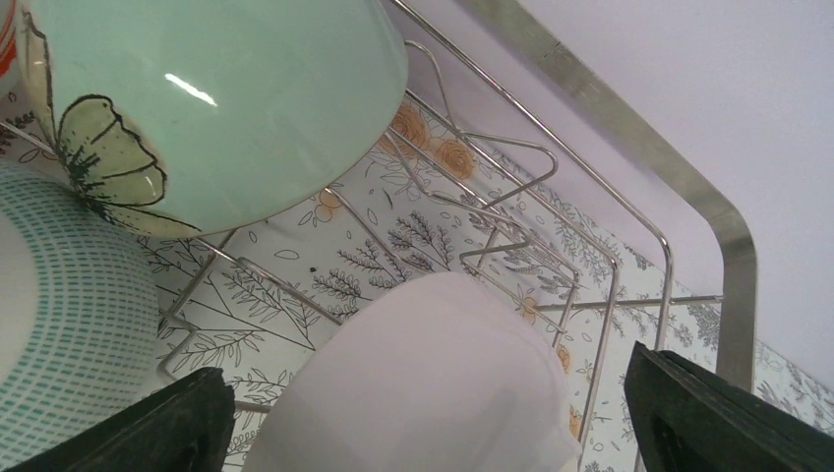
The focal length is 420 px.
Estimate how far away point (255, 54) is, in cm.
10.5
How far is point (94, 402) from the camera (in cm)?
11.3
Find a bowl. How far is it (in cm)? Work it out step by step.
Position in the image: (212, 103)
Opposite edges: (37, 118), (391, 118)
Apparent span = 391 - 37 = 354 px
Actual span ~ 9.2 cm
Distance from the camera = focal length * actual span / apparent span = 420 * 9.2 / 354 = 10.9 cm
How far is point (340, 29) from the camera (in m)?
0.11
